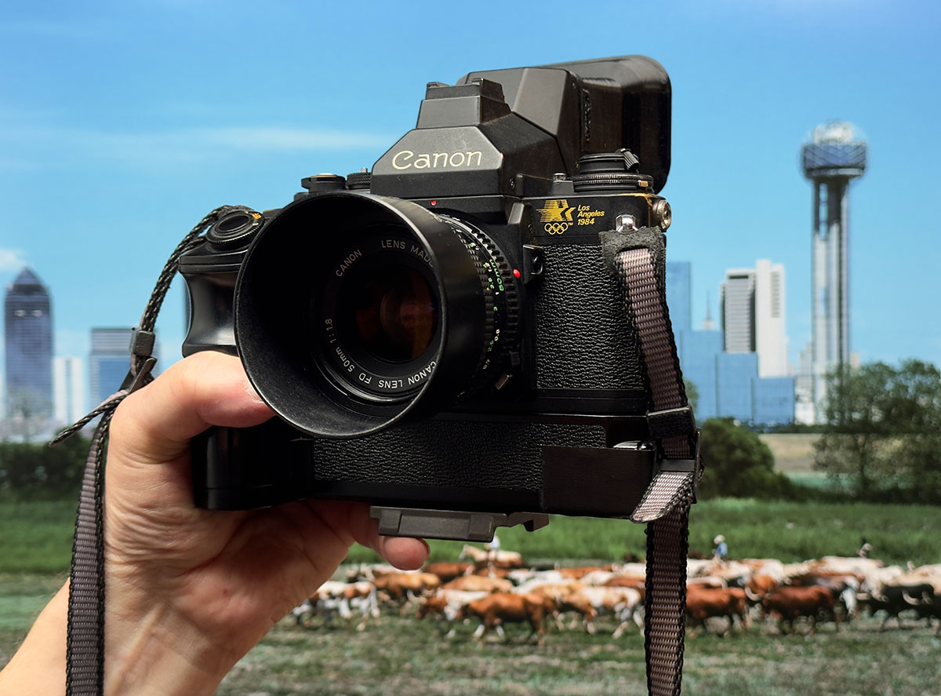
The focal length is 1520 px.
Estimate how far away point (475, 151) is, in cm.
45.6
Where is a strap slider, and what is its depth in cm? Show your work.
Location: (685, 464)
Edges: (681, 471), (698, 431)
Apparent size = √((698 − 681)² + (471 − 431)²) = 43 px
Real size ≈ 1.3 cm
Depth = focal length × real size ÷ apparent size = 1520 × 1.3 ÷ 43 = 46.0 cm
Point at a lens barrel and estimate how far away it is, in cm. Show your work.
Location: (370, 311)
Edges: (236, 327), (514, 296)
Apparent size = √((514 − 236)² + (327 − 296)²) = 280 px
Real size ≈ 8.3 cm
Depth = focal length × real size ÷ apparent size = 1520 × 8.3 ÷ 280 = 45.1 cm
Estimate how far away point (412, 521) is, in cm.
47.8
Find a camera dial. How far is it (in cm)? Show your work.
Location: (234, 229)
Edges: (208, 244), (260, 214)
Apparent size = √((260 − 208)² + (244 − 214)²) = 60 px
Real size ≈ 1.9 cm
Depth = focal length × real size ÷ apparent size = 1520 × 1.9 ÷ 60 = 48.1 cm
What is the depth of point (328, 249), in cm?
46.3
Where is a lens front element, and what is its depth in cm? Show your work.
Location: (379, 315)
Edges: (377, 396), (381, 227)
Apparent size = √((381 − 377)² + (396 − 227)²) = 169 px
Real size ≈ 5.1 cm
Depth = focal length × real size ÷ apparent size = 1520 × 5.1 ÷ 169 = 45.9 cm
